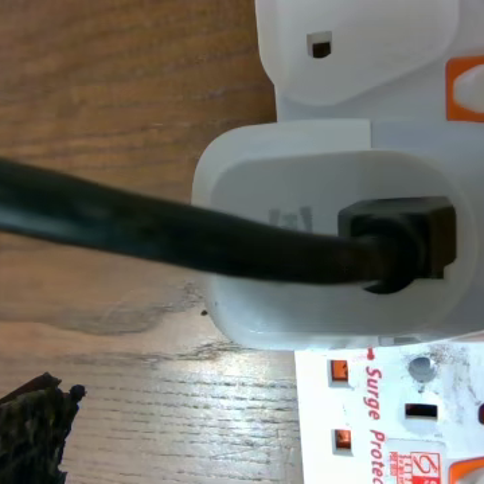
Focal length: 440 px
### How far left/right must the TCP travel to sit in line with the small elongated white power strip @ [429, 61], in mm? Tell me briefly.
From here, 38 millimeters to the right.

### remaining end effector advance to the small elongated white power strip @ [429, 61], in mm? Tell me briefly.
About 39 millimeters.

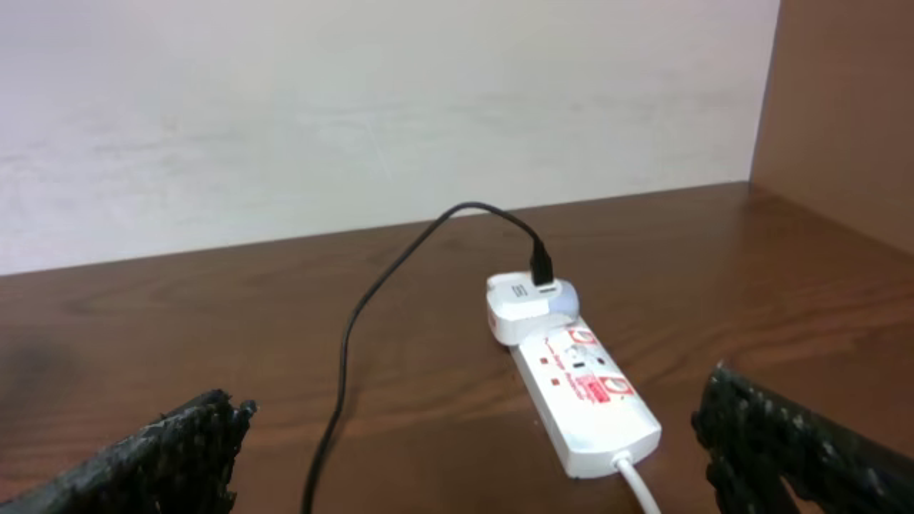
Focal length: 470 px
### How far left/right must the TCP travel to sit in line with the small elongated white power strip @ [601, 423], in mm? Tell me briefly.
From here, 90 millimeters to the right.

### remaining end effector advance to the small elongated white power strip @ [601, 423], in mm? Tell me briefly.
About 143 millimeters.

